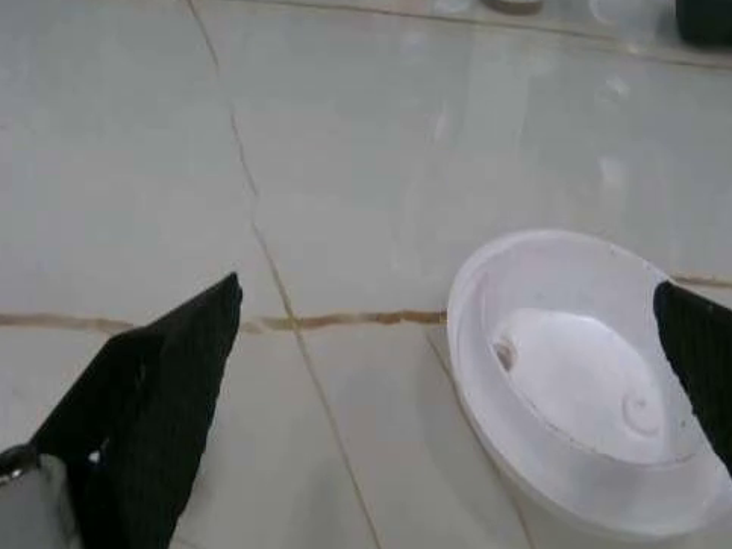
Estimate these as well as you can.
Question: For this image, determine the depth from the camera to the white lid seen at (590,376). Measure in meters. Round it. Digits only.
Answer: 0.15

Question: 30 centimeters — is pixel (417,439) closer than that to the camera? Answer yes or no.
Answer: yes

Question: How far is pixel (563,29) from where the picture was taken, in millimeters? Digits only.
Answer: 379

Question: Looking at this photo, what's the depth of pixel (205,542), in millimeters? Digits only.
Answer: 134

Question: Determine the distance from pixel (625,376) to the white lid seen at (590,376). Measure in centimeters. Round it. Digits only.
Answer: 1

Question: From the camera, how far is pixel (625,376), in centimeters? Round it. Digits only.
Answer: 15

